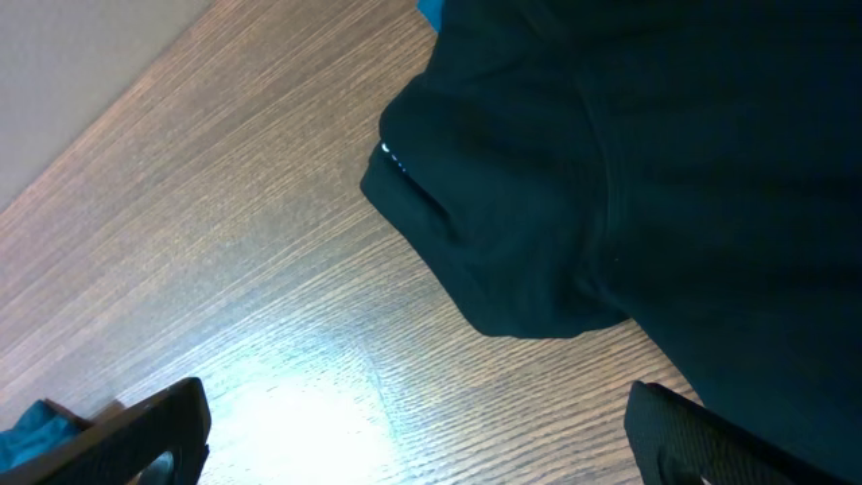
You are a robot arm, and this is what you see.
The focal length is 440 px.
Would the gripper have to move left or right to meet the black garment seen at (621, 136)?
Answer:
right
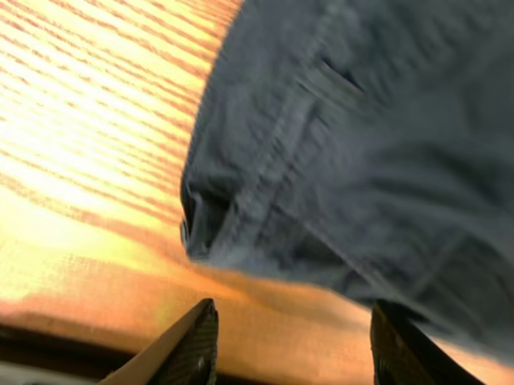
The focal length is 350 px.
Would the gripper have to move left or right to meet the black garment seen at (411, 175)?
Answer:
right
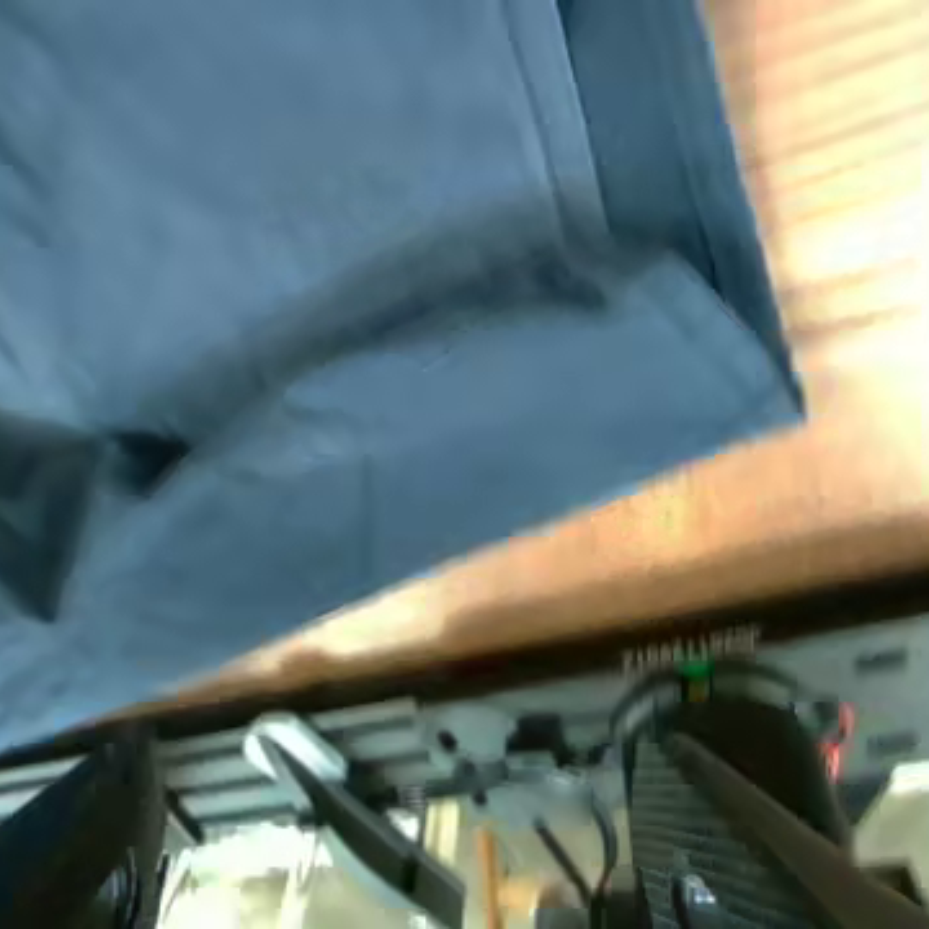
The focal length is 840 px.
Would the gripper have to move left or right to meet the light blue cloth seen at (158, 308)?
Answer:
left
